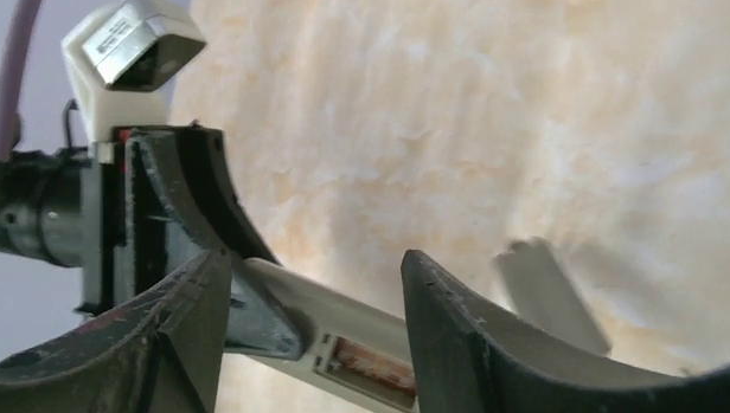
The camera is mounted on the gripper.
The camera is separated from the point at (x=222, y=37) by 53.7 cm.
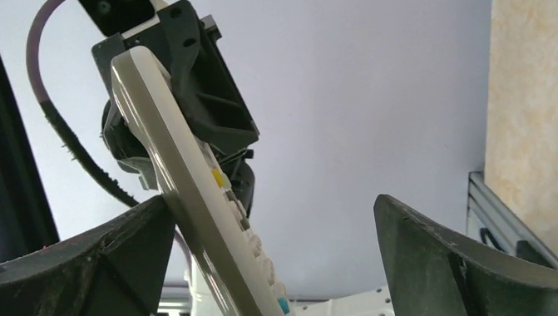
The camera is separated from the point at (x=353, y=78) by 64.4 cm.
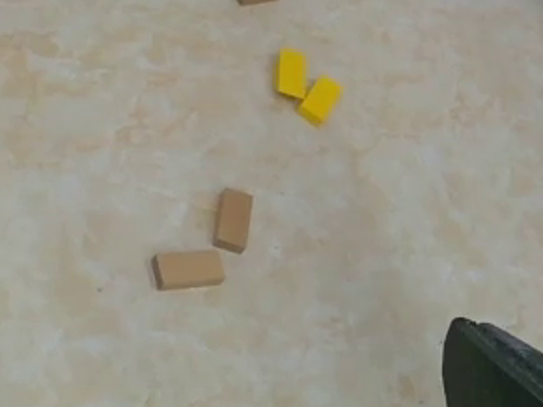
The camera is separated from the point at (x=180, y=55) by 71.8 cm.
